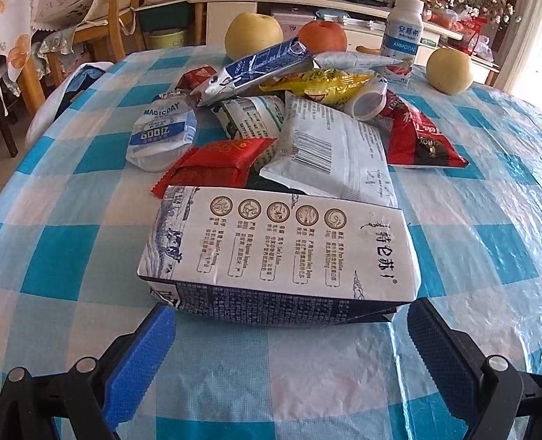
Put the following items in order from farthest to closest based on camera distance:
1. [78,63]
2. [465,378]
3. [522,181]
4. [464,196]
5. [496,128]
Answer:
[78,63] → [496,128] → [522,181] → [464,196] → [465,378]

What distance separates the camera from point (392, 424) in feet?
0.340

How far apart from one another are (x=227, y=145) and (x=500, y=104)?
1.761 ft

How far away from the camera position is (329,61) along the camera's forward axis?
265mm

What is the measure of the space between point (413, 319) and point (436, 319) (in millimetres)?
17

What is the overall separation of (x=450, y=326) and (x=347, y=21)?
150.1cm

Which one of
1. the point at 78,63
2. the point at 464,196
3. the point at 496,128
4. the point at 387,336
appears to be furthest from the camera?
the point at 78,63

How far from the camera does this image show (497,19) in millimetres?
981

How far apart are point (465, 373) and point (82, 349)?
6.69 inches

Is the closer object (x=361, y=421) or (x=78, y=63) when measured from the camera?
(x=361, y=421)

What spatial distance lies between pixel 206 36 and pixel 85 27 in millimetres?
617

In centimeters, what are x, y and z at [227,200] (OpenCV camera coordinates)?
(-2.2, -1.0, 14.4)

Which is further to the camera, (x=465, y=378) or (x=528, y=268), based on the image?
(x=528, y=268)

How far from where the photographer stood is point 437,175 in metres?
0.224

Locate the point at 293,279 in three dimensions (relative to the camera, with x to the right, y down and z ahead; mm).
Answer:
(9, 26, 122)

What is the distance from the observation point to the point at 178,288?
12.3 centimetres

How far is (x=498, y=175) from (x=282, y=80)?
0.806 ft

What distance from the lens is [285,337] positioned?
13.4 cm

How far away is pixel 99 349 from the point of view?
121mm

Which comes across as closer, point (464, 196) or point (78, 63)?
point (464, 196)

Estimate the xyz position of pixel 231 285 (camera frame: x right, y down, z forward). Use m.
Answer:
(-0.017, 0.028, 0.120)

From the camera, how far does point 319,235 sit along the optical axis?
0.135m

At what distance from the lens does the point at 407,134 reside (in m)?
0.222
